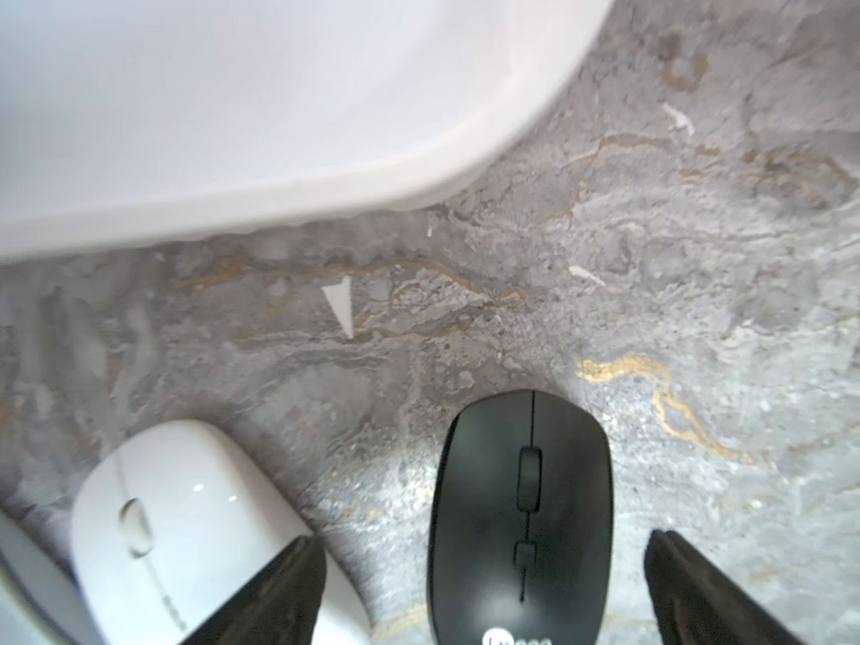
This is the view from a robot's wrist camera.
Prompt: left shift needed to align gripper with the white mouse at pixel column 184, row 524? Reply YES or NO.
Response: YES

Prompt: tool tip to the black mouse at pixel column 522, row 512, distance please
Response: 2.1cm

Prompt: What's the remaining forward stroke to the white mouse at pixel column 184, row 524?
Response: 1.6cm

